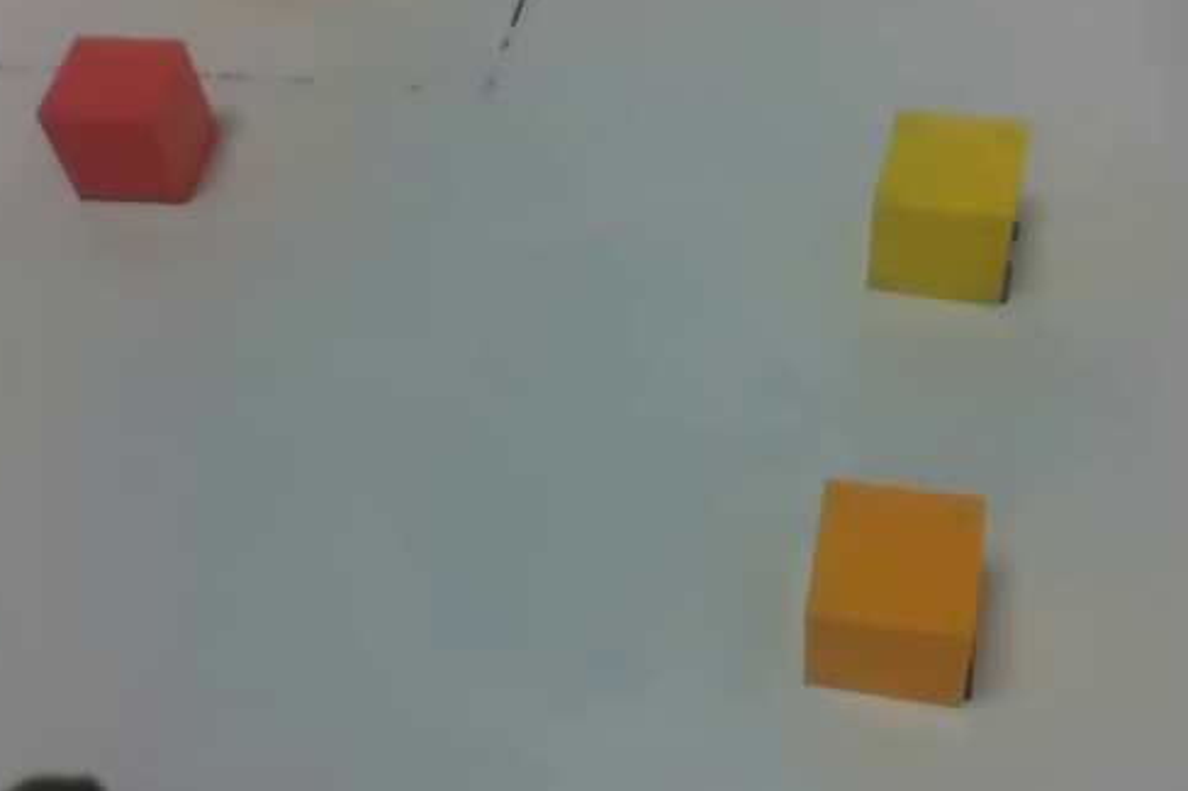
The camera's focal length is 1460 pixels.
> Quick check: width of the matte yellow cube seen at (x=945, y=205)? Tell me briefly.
About 3.8 cm.
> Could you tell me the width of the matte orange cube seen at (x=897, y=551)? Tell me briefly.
3.8 cm wide.
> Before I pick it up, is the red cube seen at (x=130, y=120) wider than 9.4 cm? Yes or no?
no
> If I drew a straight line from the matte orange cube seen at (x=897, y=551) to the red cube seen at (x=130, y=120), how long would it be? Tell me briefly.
Around 27.1 cm, point to point.
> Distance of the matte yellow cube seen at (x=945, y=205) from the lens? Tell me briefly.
It's 41.9 cm away.
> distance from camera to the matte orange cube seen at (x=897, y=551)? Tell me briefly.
Around 35.0 cm.
